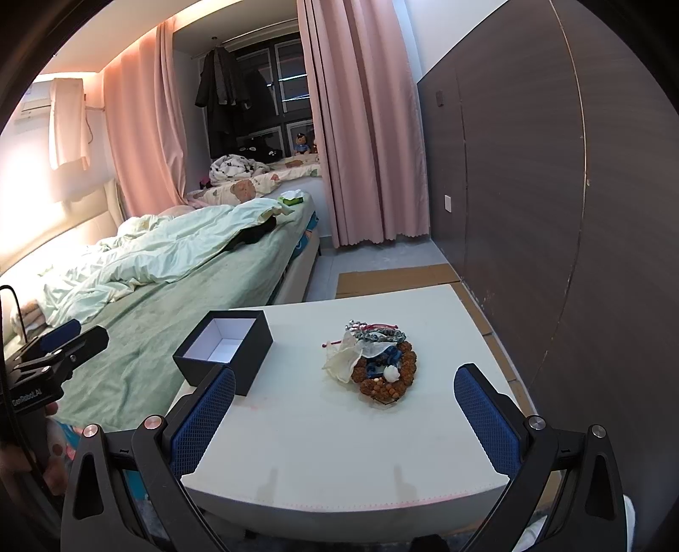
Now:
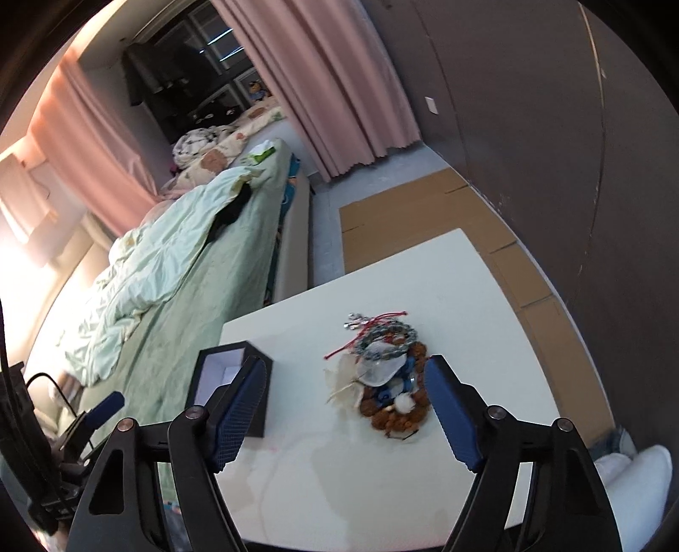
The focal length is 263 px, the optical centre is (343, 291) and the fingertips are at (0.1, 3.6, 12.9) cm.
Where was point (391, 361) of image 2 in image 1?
[385, 343]
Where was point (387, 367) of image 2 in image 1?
[381, 347]
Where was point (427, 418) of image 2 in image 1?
[406, 396]
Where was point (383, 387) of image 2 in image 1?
[375, 361]
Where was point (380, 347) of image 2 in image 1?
[377, 334]
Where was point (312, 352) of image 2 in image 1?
[309, 341]
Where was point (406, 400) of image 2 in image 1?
[394, 369]
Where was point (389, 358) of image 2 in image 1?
[384, 342]
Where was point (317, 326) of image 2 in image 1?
[318, 325]
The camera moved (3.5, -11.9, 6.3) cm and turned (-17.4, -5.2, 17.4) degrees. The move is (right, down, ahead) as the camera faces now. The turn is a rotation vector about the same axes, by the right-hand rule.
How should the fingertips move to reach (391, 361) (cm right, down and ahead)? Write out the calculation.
In image 1: (385, 343)
Lens distortion: small
With the camera's turn undone = (385, 343) rotated by (17.4, 5.2, -17.4) degrees = (411, 245)
Disparity in y = 245 - 361 = -116 px
Pixels from centre = 245 - 291 = -46 px
Depth = (focal length × move down - pixels from centre × move ahead) / disparity = (263 × (-11.9) - (-46) × 6.3) / (-116) = (-3129.7 - (-289.8)) / (-116) = -2839.9 / (-116) = 24.5 cm
Right of the camera ≈ 4.7 cm
Down from the camera ≈ 6.7 cm
From the fingertips = (right, down, depth) - fingertips = (4.7, 6.7, 24.5) - (0.1, 3.6, 12.9) = (4.6, 3.1, 11.6) cm
Is that point where the fingertips would close? no
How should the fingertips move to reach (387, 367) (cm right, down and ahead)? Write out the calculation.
In image 1: (381, 347)
Lens distortion: small
With the camera's turn undone = (381, 347) rotated by (17.4, 5.2, -17.4) degrees = (408, 250)
Disparity in y = 250 - 367 = -117 px
Pixels from centre = 250 - 291 = -41 px
Depth = (focal length × move down - pixels from centre × move ahead) / disparity = (263 × (-11.9) - (-41) × 6.3) / (-117) = (-3129.7 - (-258.3)) / (-117) = -2871.4 / (-117) = 24.5 cm
Right of the camera ≈ 4.3 cm
Down from the camera ≈ 7.3 cm
From the fingertips = (right, down, depth) - fingertips = (4.3, 7.3, 24.5) - (0.1, 3.6, 12.9) = (4.2, 3.7, 11.6) cm
Is that point where the fingertips would close? no
